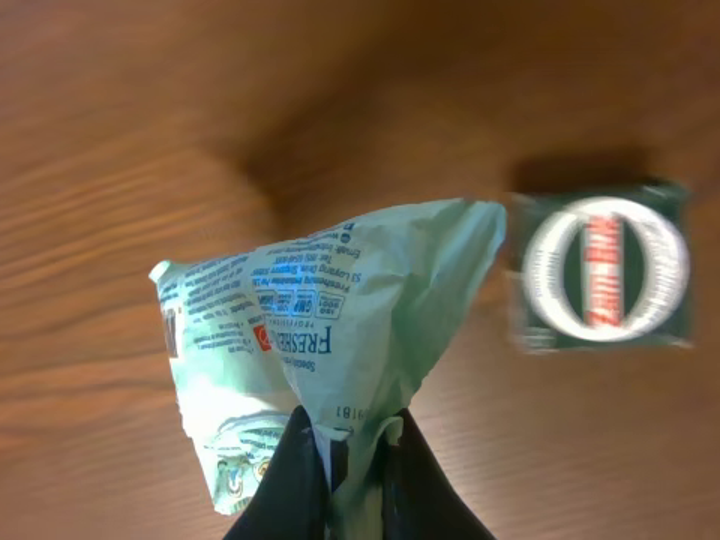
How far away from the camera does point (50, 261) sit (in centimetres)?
23.5

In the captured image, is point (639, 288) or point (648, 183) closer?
point (639, 288)

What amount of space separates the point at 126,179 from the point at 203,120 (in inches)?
1.85

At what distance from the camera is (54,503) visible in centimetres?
25.4

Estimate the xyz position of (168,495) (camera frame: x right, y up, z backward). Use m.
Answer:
(-0.100, -0.117, -0.248)

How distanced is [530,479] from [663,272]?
0.113 m

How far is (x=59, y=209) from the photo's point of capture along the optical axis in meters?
0.231

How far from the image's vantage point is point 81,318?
238 mm

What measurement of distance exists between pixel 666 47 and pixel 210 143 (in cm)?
19.9

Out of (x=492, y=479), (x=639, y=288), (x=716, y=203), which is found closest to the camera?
(x=639, y=288)

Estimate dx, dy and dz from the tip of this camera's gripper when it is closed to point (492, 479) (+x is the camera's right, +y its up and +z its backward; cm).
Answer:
(6.7, -6.5, -14.0)

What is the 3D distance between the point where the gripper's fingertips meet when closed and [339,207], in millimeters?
142

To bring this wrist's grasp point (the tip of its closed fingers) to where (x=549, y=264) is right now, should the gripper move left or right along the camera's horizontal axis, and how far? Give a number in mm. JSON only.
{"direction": "right", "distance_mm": 78}

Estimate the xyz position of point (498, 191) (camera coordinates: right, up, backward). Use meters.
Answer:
(0.061, 0.035, -0.217)

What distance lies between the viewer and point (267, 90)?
0.217 m

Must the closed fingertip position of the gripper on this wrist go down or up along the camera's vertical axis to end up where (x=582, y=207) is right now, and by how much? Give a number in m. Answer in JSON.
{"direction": "up", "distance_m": 0.058}

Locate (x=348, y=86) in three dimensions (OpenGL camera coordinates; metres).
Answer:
(-0.005, 0.081, -0.215)

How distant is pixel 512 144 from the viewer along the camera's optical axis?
214mm

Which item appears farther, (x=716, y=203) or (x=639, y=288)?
(x=716, y=203)

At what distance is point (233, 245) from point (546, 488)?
0.615ft

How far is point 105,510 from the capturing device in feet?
0.827

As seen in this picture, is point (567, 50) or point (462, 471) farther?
point (462, 471)

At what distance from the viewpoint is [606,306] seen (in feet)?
0.631

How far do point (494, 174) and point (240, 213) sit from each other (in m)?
0.116

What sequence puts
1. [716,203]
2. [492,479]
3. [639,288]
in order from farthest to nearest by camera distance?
[492,479]
[716,203]
[639,288]

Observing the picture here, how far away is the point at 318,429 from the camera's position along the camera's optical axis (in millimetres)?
74

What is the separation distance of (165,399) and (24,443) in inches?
3.37
